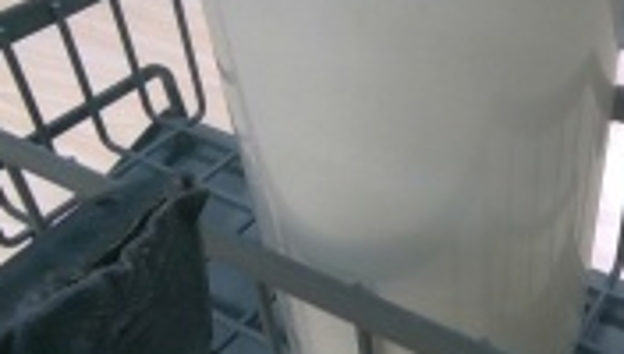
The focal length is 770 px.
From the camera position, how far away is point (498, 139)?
0.13 meters

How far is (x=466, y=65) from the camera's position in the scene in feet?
0.39

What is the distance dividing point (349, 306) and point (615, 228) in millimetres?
181

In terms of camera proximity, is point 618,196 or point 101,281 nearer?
point 101,281

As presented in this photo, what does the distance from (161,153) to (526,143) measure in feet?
0.61

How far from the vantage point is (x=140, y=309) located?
0.08 metres

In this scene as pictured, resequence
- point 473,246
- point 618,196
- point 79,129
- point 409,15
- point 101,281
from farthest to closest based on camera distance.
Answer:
point 79,129 > point 618,196 > point 473,246 > point 409,15 > point 101,281

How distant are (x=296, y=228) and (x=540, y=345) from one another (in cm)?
6.1

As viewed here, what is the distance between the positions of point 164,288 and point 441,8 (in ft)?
0.18

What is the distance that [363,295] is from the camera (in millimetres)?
143

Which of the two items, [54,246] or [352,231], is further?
[352,231]

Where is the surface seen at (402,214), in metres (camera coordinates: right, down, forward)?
(0.016, 0.007, 0.137)

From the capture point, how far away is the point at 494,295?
14.9 cm

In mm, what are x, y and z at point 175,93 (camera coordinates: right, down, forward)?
(-50, -32, 315)

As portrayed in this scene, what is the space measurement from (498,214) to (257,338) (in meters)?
0.13

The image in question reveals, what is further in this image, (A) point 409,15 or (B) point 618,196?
(B) point 618,196

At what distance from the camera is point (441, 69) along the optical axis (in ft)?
0.39

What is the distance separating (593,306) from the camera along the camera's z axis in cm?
21.3

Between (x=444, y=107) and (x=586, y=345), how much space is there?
0.12 m

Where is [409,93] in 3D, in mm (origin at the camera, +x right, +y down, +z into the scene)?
(16, -13, 121)

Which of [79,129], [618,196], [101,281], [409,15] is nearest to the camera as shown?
[101,281]

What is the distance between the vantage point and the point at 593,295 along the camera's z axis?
0.711 ft

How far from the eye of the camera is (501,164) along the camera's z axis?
13.1cm
